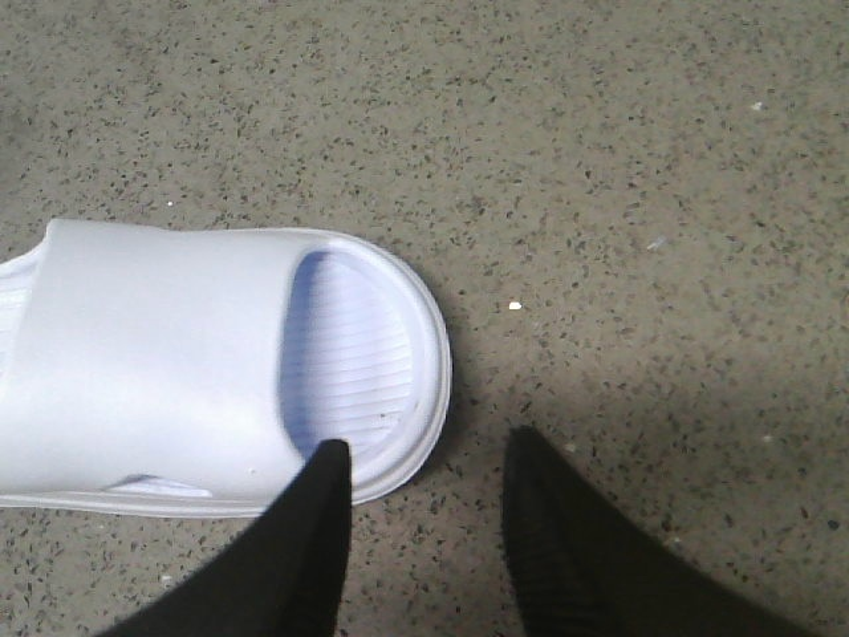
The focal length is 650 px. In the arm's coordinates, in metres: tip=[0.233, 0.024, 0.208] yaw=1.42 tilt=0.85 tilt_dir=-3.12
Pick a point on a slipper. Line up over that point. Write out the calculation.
Slipper: at (178, 365)
Where the gripper would land: (493, 543)
Error right in the picture ≈ -0.082 m
Error up in the picture ≈ 0.047 m
Picture right, in the arm's axes = (cos(yaw), sin(yaw)) = (cos(1.42), sin(1.42)) = (0.150, 0.989)
Picture up, in the arm's axes = (-sin(yaw), cos(yaw)) = (-0.989, 0.150)
Move = error right · picture right + error up · picture up = -0.082 · (0.150, 0.989) + 0.047 · (-0.989, 0.150) = (-0.059, -0.074) m
New position = tip + move = (0.233, 0.024) + (-0.059, -0.074) = (0.174, -0.050) m
Length of the move = √((-0.059)² + (-0.074)²) = 0.095 m
Lined up to begin with (within 0.02 m)? 0.095 ≥ 0.02, so no
